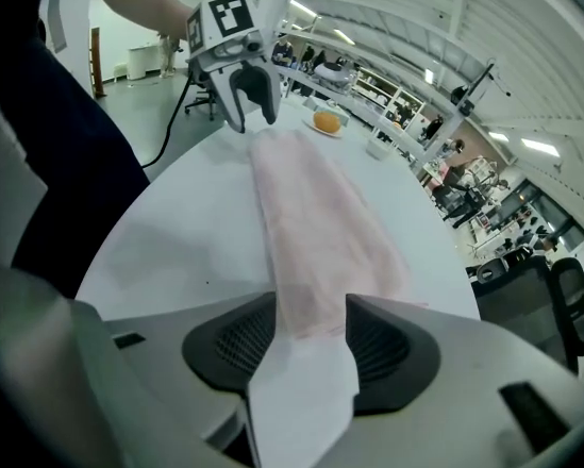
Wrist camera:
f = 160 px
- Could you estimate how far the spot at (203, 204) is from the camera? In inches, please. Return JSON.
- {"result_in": 7.7}
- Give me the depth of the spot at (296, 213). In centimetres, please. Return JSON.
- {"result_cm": 22.0}
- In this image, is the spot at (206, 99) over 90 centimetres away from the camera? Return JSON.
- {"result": true}
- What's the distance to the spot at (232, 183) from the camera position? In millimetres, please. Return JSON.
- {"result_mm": 227}
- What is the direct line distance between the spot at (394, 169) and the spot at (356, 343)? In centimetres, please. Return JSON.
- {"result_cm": 58.5}
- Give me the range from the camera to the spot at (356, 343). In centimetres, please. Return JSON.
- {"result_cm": 8.0}
